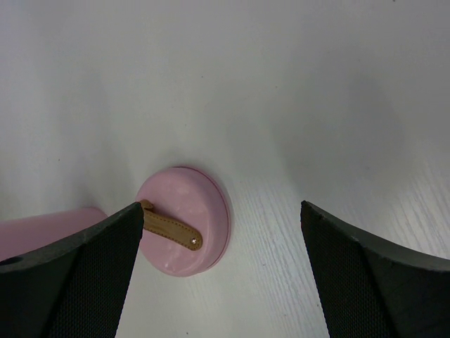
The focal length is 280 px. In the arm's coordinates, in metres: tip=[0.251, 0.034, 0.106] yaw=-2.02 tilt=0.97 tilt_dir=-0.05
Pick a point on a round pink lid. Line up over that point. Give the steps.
Round pink lid: pixel (181, 193)
Where the gripper would land: (275, 194)
Gap right in the picture ≈ -0.081 m
Gap up in the picture ≈ -0.001 m
Picture right, in the arm's axes = (cos(yaw), sin(yaw)) = (cos(-2.02), sin(-2.02)) = (-0.434, -0.901)
Picture up, in the arm's axes = (-sin(yaw), cos(yaw)) = (0.901, -0.434)
Move = gap right × picture right + gap up × picture up = -0.081 × (-0.434, -0.901) + (-0.001) × (0.901, -0.434) = (0.034, 0.073) m
Target = tip + move = (0.251, 0.034) + (0.034, 0.073) = (0.285, 0.107) m
Distance to move = √(0.034² + 0.073²) = 0.081 m
Lined up before moving (within 0.02 m)? 0.081 ≥ 0.02, so no
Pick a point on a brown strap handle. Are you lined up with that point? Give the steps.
Brown strap handle: pixel (169, 228)
Where the gripper would land: (275, 194)
Gap right in the picture ≈ -0.090 m
Gap up in the picture ≈ -0.032 m
Picture right, in the arm's axes = (cos(yaw), sin(yaw)) = (cos(-2.02), sin(-2.02)) = (-0.434, -0.901)
Picture up, in the arm's axes = (-sin(yaw), cos(yaw)) = (0.901, -0.434)
Move = gap right × picture right + gap up × picture up = -0.090 × (-0.434, -0.901) + (-0.032) × (0.901, -0.434) = (0.010, 0.095) m
Target = tip + move = (0.251, 0.034) + (0.010, 0.095) = (0.261, 0.129) m
Distance to move = √(0.010² + 0.095²) = 0.096 m
Lined up (within 0.02 m)? 0.096 ≥ 0.02, so no
